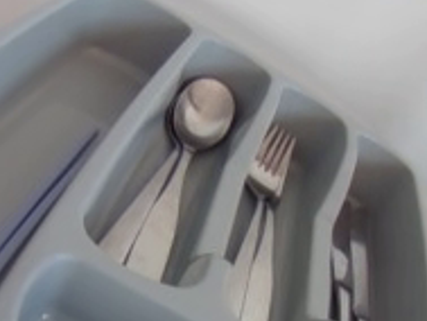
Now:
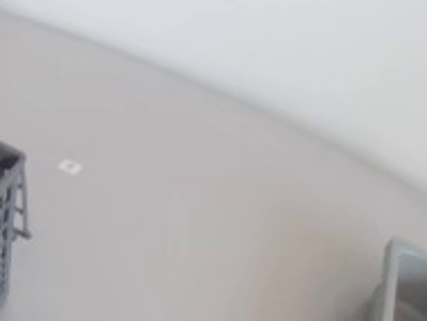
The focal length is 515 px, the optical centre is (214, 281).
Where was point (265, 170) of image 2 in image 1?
out of view
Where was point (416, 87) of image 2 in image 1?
out of view
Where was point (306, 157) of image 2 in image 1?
out of view
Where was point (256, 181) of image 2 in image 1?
out of view
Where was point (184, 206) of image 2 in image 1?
out of view
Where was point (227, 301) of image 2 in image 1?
out of view
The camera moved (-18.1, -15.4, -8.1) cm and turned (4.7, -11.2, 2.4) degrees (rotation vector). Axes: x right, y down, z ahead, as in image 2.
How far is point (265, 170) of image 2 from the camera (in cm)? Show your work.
In image 1: out of view, so can't triangulate
Depth by eye ≈ 54.3 cm
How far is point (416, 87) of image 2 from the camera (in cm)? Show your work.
In image 1: out of view, so can't triangulate
Depth by eye ≈ 57.2 cm
